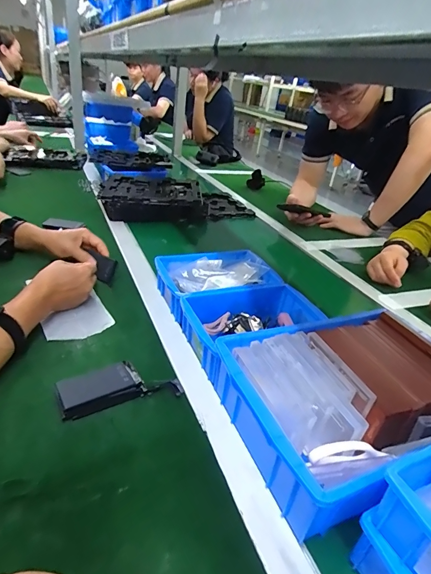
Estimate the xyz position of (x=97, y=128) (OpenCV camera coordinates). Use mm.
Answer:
(-611, -822, 1815)

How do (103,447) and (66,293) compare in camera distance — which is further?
(66,293)

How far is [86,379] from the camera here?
0.418 metres

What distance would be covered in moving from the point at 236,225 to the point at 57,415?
80.4 centimetres

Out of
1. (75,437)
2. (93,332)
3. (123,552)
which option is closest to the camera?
(123,552)

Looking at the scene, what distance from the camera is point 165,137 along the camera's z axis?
2451mm

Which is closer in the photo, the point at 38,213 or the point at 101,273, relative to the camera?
the point at 101,273

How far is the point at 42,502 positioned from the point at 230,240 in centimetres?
85.5

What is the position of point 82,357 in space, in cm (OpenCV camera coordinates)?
(-18.3, 9.7, 48.9)

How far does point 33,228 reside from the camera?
0.679 meters

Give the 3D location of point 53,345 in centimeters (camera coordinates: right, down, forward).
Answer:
(-23.0, 8.2, 50.2)

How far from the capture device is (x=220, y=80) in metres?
2.181

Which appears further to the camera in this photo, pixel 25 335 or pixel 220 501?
pixel 25 335

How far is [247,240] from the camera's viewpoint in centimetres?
108.6

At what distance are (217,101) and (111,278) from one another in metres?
2.010

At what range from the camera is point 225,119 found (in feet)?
7.583

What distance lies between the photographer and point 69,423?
15.50 inches

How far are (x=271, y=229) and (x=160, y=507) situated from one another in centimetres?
88.3

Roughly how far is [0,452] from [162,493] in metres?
0.165

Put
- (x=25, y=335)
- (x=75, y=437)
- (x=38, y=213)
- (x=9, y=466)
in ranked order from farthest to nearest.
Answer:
(x=38, y=213), (x=25, y=335), (x=75, y=437), (x=9, y=466)

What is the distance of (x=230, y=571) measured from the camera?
0.294m

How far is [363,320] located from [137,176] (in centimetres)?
88.6

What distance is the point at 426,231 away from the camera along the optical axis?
946 mm
